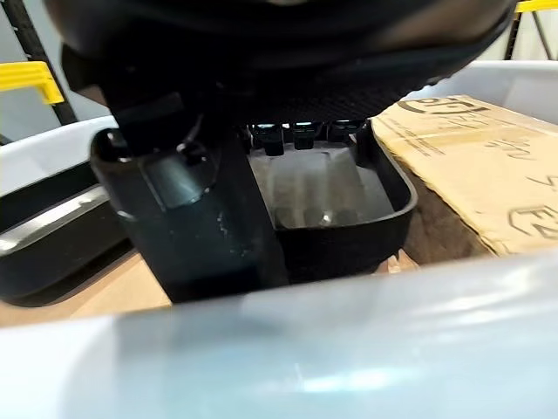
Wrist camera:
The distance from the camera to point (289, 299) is 4.6 cm.
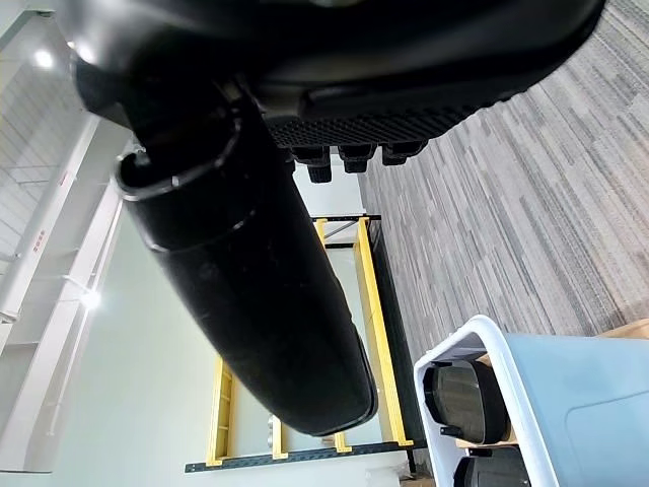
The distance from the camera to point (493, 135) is 113.0 cm.
